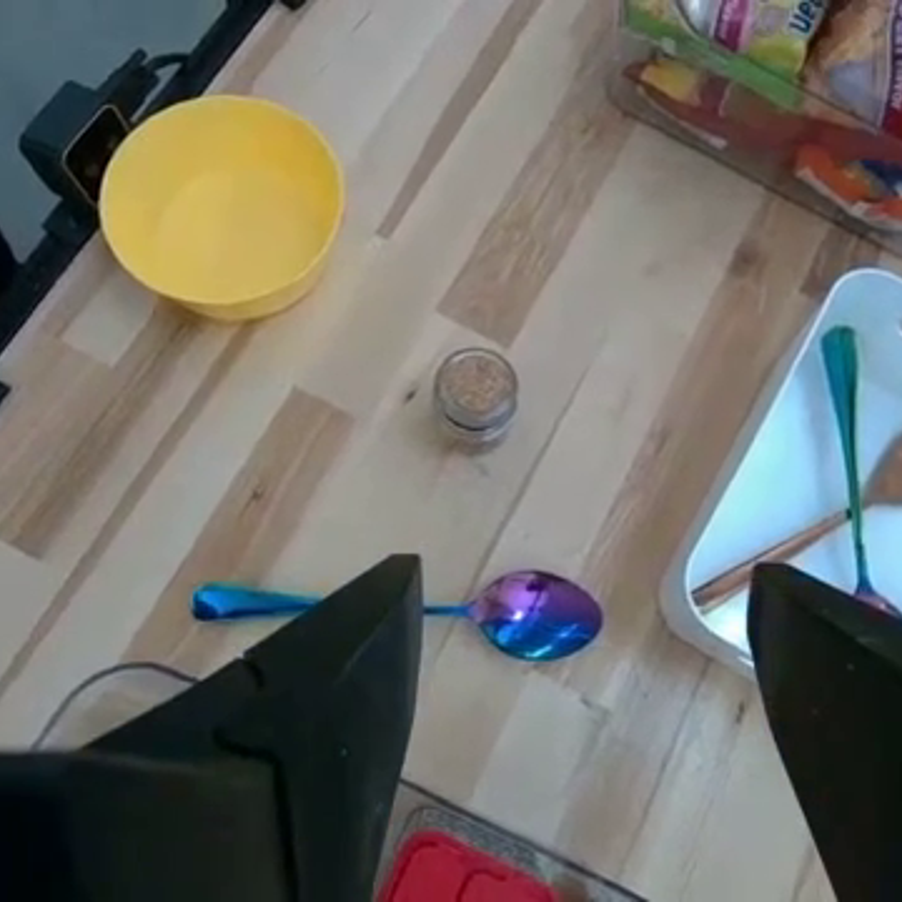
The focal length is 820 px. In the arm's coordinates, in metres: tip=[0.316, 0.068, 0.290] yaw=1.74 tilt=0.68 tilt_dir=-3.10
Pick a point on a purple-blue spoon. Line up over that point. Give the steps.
Purple-blue spoon: at (512, 615)
Where the gripper would land: (471, 684)
Gap right in the picture ≈ 0.019 m
Gap up in the picture ≈ 0.031 m
Picture right, in the arm's axes = (cos(yaw), sin(yaw)) = (cos(1.74), sin(1.74)) = (-0.168, 0.986)
Picture up, in the arm's axes = (-sin(yaw), cos(yaw)) = (-0.986, -0.168)
Move = gap right × picture right + gap up × picture up = 0.019 × (-0.168, 0.986) + 0.031 × (-0.986, -0.168) = (-0.034, 0.014) m
Goal = tip + move = (0.316, 0.068) + (-0.034, 0.014) = (0.282, 0.082) m
Distance to move = √((-0.034)² + 0.014²) = 0.037 m
Lined up to begin with (within 0.02 m)? 0.037 ≥ 0.02, so no
